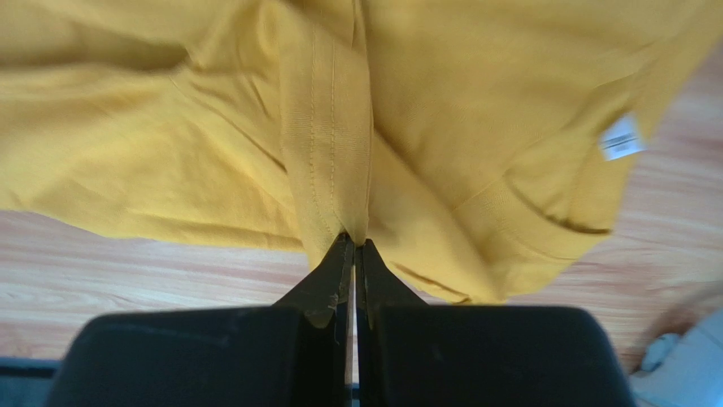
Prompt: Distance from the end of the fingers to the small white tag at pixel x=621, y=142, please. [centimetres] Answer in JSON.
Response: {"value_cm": 13.8}

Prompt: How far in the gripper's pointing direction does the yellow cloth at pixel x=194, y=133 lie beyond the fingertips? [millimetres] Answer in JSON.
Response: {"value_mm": 50}

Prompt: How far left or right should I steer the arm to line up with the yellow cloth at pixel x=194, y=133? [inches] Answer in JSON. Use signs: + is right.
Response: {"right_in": -3.0}

